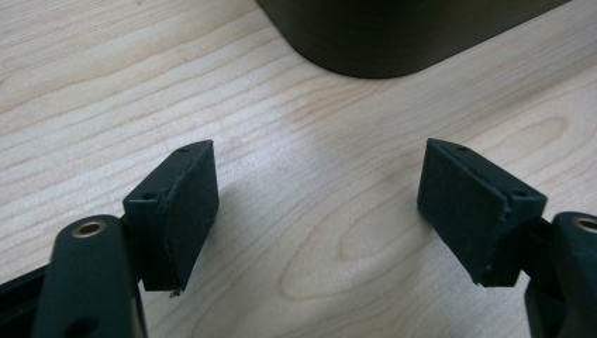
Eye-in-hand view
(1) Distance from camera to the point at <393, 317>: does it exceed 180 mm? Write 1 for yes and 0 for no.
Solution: 0
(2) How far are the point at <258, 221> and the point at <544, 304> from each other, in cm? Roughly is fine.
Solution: Somewhere around 7 cm.
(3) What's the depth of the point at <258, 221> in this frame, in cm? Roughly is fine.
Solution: I'd estimate 10 cm.
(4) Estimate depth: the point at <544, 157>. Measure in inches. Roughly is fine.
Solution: 4 in, roughly.
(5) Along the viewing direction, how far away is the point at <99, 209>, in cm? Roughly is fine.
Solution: Estimated at 10 cm.
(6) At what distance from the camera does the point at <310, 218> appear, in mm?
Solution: Roughly 101 mm from the viewpoint.
